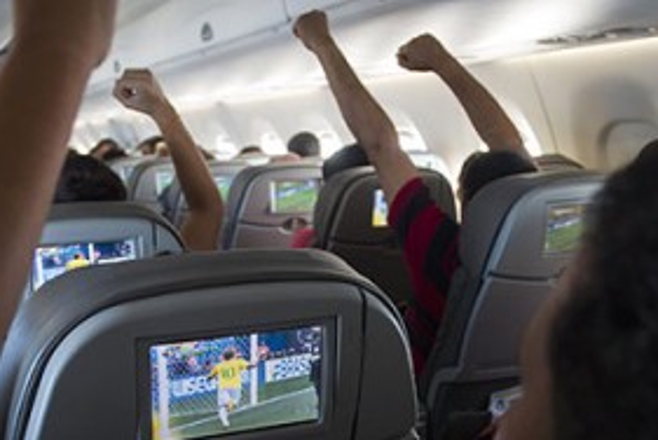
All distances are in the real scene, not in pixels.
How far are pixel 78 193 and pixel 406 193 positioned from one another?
171 cm

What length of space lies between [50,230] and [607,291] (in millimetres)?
2815

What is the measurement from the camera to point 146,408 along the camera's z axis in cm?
146

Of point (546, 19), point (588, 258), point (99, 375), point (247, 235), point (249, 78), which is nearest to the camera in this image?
point (588, 258)

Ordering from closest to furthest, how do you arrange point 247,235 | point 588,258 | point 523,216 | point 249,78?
point 588,258
point 523,216
point 247,235
point 249,78

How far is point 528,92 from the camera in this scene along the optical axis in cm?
780

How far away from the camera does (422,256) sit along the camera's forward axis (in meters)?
3.34

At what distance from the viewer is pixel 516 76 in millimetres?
7802

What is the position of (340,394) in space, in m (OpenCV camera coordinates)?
(0.02, 0.36, 1.65)

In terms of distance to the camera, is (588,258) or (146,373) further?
(146,373)

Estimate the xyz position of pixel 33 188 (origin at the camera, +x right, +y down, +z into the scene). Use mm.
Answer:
(-273, -29, 751)

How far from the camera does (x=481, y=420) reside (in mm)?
3309

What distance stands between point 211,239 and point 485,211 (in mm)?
1224

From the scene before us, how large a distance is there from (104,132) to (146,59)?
1437cm

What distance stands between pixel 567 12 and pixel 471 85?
4.65 feet

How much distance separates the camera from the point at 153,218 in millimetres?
3189

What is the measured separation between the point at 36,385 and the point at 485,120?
271 centimetres

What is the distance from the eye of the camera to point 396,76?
8.88 metres

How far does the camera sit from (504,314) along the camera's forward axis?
125 inches

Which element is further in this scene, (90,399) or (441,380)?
(441,380)

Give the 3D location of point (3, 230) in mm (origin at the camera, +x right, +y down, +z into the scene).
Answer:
(-292, 10, 722)

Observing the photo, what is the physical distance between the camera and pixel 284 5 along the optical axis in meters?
6.86
